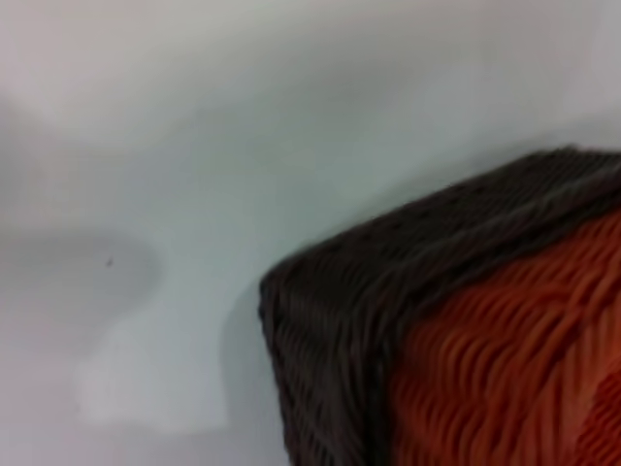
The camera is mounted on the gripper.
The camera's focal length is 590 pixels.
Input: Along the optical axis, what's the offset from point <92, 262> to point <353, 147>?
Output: 6.3 centimetres
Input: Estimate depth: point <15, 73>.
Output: 19.7 centimetres
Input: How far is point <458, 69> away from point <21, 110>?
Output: 21.7 centimetres
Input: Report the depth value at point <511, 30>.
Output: 33.8 centimetres
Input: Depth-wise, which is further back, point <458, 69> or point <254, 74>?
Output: point <458, 69>
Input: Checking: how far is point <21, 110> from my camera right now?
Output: 20.0 centimetres
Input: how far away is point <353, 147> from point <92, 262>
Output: 13.2 centimetres
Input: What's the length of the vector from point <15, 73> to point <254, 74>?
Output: 9.1 centimetres
